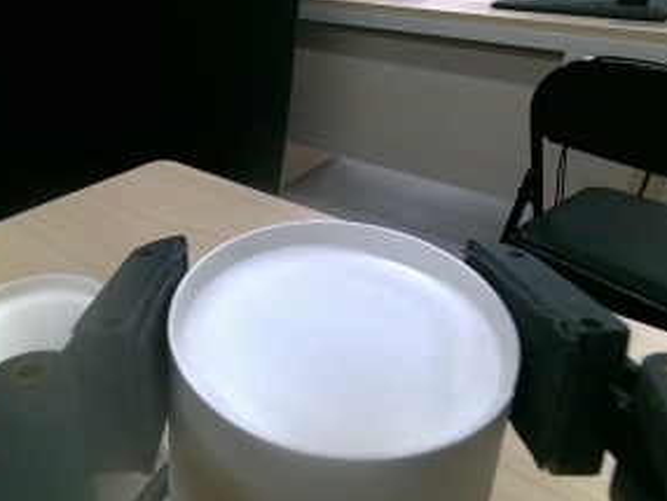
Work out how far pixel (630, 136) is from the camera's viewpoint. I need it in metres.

0.846

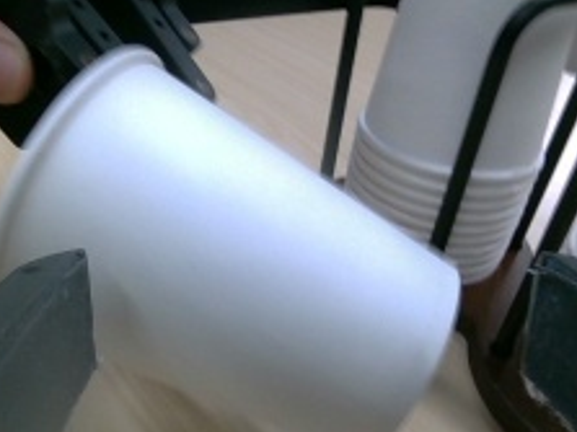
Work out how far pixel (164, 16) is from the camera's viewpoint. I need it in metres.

0.175

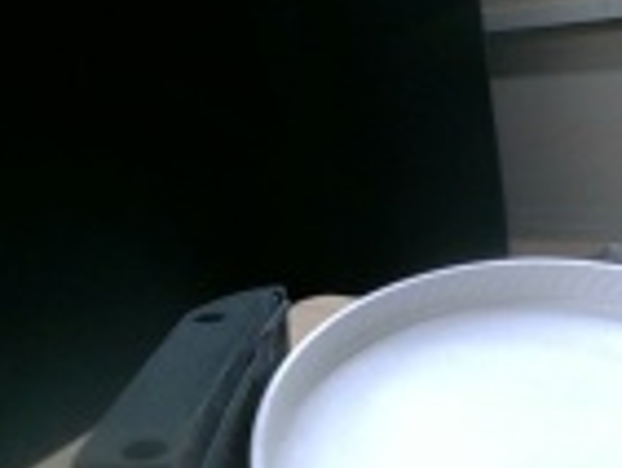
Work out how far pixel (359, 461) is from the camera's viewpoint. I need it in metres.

0.082

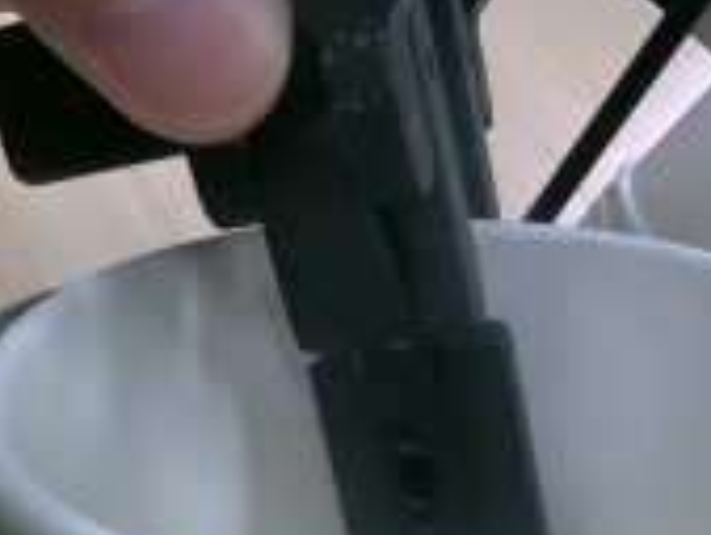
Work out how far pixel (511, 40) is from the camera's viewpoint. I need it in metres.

0.432

